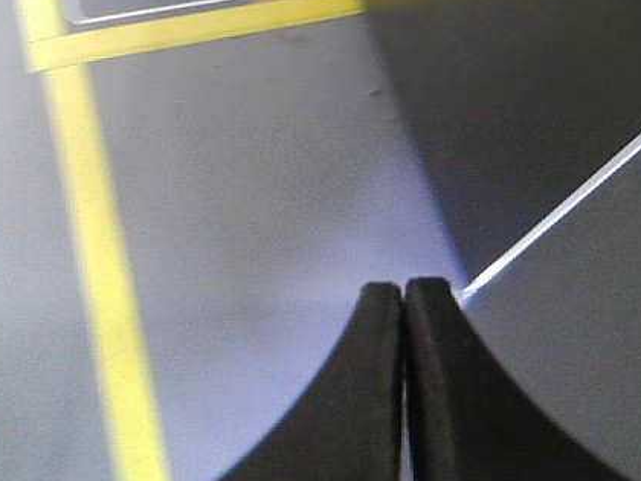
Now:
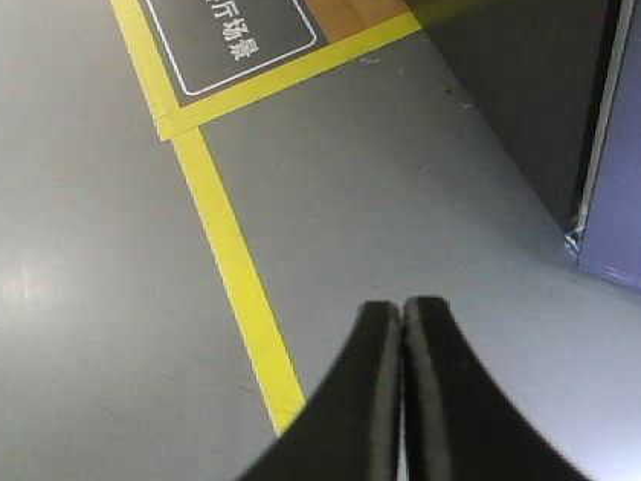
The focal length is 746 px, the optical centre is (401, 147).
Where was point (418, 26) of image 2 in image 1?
[361, 8]
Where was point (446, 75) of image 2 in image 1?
[379, 75]
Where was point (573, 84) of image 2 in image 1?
[547, 181]
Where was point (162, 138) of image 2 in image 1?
[35, 67]
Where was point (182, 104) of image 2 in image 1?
[67, 30]
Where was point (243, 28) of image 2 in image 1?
out of view
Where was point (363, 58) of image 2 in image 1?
[292, 31]
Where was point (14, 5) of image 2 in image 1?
out of view
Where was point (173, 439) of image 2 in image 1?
out of view
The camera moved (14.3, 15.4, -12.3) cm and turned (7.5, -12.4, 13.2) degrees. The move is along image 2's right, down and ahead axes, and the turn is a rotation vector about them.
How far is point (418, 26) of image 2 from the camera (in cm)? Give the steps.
Same point in image 1: (361, 8)
Lens distortion: small
Corrected for the turn = (361, 8) rotated by (-7.5, 12.4, -13.2) degrees = (502, 100)
Parallax in x = 502 - 418 = 84 px
Pixels from centre = 502 - 401 = 101 px
Depth = (focal length × move right - pixels from centre × move ahead) / parallax = (746 × 14.3 - 101 × (-12.3)) / 84 = (10667.8 - (-1242.3)) / 84 = 11910.1 / 84 = 141.8 cm
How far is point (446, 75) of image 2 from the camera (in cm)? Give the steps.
Same point in image 1: (379, 75)
Lens distortion: small
Corrected for the turn = (379, 75) rotated by (-7.5, 12.4, -13.2) degrees = (536, 160)
Parallax in x = 536 - 446 = 90 px
Pixels from centre = 536 - 401 = 135 px
Depth = (focal length × move right - pixels from centre × move ahead) / parallax = (746 × 14.3 - 135 × (-12.3)) / 90 = (10667.8 - (-1660.5)) / 90 = 12328.3 / 90 = 137.0 cm
